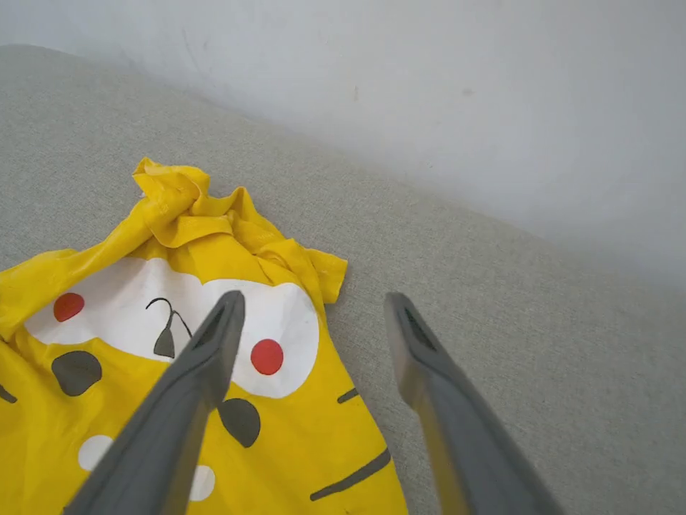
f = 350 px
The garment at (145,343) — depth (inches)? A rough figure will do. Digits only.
8
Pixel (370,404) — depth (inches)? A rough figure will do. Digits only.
9
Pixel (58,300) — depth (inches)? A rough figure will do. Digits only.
9
